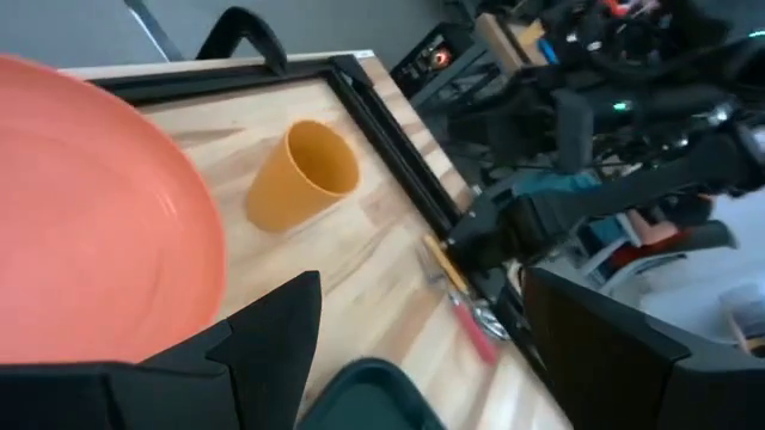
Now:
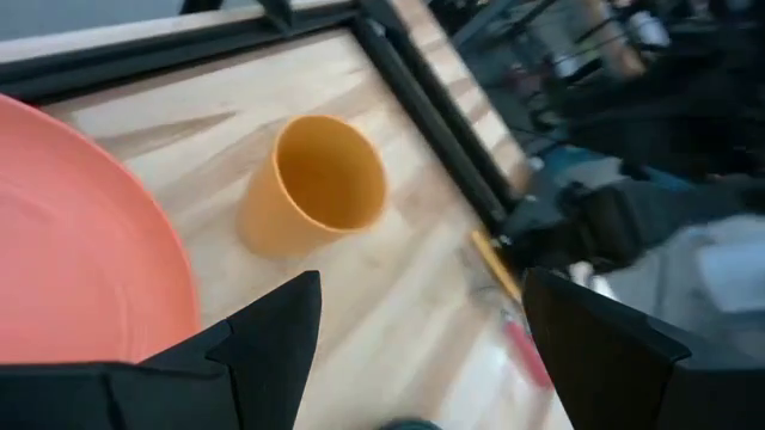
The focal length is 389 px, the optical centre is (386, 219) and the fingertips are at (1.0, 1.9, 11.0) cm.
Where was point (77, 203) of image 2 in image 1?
[144, 175]
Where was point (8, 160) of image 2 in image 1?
[103, 139]
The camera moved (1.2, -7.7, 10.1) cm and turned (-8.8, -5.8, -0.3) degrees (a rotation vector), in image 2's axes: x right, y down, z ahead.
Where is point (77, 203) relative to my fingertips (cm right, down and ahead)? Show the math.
Same point in image 1: (144, 175)
Lens distortion: small
Corrected for the turn = (144, 175) rotated by (8.8, 5.8, 0.3) degrees = (190, 116)
Parallax in x = 190 - 77 = 113 px
Pixels from centre = 190 - 386 = -196 px
Depth = (focal length * move right - pixels from centre * move ahead) / parallax = (389 * 1.2 - (-196) * 10.1) / 113 = (466.8 - (-1979.6)) / 113 = 2446.4 / 113 = 21.6 cm
Right of the camera ~ -17.4 cm
Down from the camera ~ -0.9 cm
From the fingertips = (right, down, depth) - fingertips = (-17.4, -0.9, 21.6) - (1.0, 1.9, 11.0) = (-18.4, -2.8, 10.6) cm
Between the fingers? no
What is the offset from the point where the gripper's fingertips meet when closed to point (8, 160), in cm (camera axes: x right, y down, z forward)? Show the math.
Same point in image 1: (103, 139)
Lens distortion: small
Corrected for the turn = (103, 139) rotated by (8.8, 5.8, 0.3) degrees = (149, 80)
Parallax in x = 149 - 8 = 141 px
Pixels from centre = 149 - 386 = -237 px
Depth = (focal length * move right - pixels from centre * move ahead) / parallax = (389 * 1.2 - (-237) * 10.1) / 141 = (466.8 - (-2393.7)) / 141 = 2860.5 / 141 = 20.3 cm
Right of the camera ~ -20.0 cm
Down from the camera ~ -3.1 cm
From the fingertips = (right, down, depth) - fingertips = (-20.0, -3.1, 20.3) - (1.0, 1.9, 11.0) = (-21.0, -5.0, 9.3) cm
Between the fingers? no
